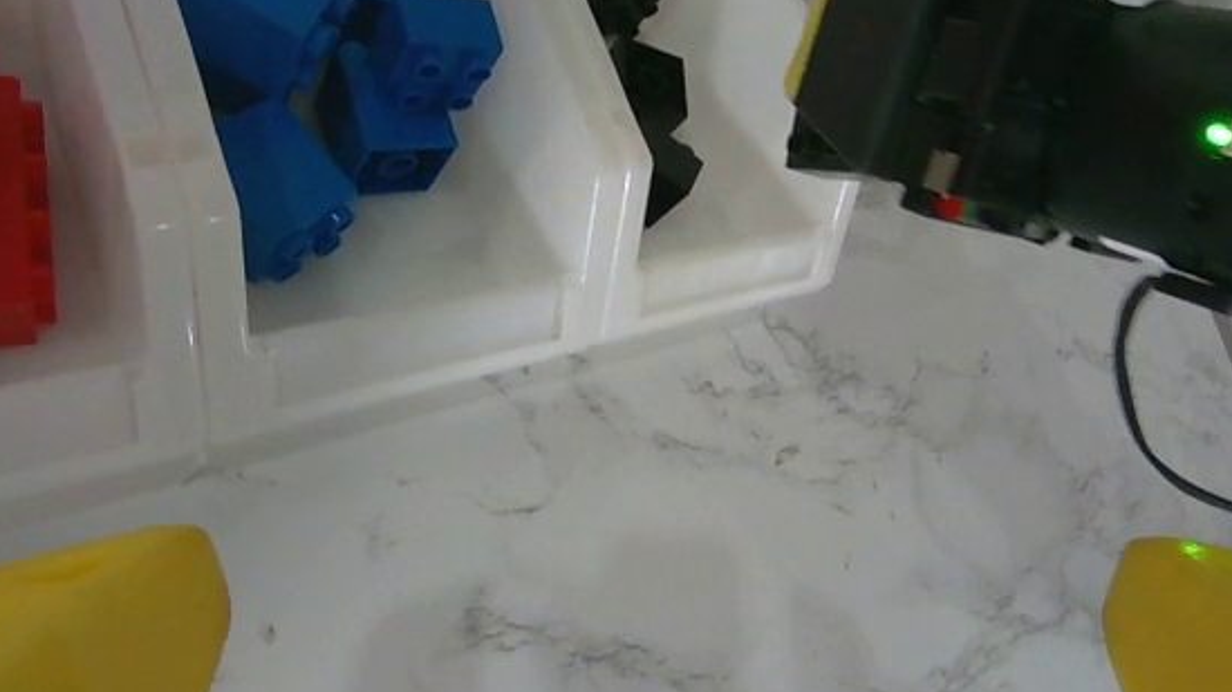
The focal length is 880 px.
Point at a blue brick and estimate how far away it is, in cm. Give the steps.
Location: (292, 191)
Endpoints: (273, 102), (304, 255)
Size in the image = √((304 - 273)² + (255 - 102)²) = 156 px
True size ≈ 4.7 cm
Distance = focal length · true size / size in the image = 880 · 4.7 / 156 = 26.5 cm
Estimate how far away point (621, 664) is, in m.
0.29
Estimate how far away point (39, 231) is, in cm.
22.3
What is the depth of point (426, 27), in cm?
26.3
